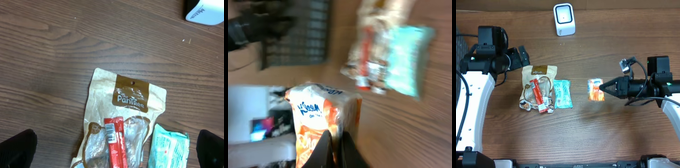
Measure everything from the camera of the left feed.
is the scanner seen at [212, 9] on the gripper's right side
yes
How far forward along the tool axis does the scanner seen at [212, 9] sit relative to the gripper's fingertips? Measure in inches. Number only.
10.1
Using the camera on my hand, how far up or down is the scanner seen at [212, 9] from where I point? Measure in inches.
2.9 up
